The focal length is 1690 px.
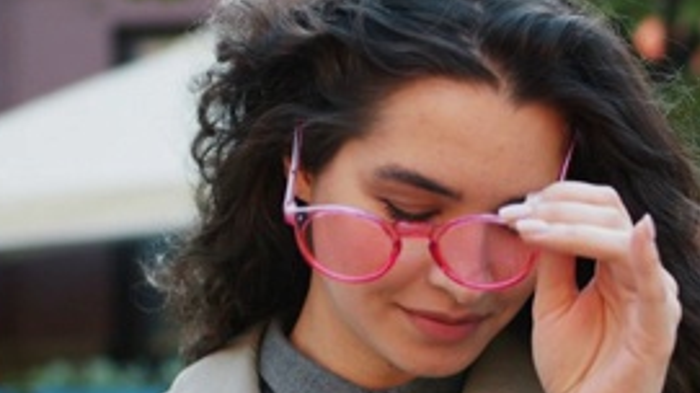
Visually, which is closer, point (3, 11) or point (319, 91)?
point (319, 91)

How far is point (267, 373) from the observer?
2.02 metres

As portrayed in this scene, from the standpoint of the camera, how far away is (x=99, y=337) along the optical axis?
502 inches

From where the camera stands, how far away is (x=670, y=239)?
6.49ft

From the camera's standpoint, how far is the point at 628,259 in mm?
1581

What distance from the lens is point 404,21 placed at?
1811 millimetres

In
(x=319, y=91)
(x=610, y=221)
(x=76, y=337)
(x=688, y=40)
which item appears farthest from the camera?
(x=76, y=337)

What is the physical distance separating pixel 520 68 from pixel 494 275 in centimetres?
22

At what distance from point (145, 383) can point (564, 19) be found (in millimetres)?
7491

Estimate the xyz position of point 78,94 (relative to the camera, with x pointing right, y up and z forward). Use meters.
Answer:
(-1.48, 0.55, 9.30)

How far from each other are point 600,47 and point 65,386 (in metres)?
7.52

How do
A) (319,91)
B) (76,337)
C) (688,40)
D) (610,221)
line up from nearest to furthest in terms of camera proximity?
(610,221) → (319,91) → (688,40) → (76,337)

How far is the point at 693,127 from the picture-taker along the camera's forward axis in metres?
2.30

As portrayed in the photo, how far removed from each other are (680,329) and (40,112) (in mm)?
7630

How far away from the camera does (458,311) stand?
1770 millimetres

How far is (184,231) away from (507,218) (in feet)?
2.45

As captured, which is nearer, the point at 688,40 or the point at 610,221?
the point at 610,221

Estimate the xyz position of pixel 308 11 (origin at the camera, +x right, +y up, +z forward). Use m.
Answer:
(-0.05, 0.21, 1.93)

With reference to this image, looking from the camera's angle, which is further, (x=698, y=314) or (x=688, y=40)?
(x=688, y=40)

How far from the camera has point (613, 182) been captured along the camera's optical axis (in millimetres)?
1899

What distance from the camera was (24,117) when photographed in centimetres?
929

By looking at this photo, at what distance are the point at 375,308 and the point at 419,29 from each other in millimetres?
300

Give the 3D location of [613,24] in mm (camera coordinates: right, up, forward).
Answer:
(329, 214, 2120)
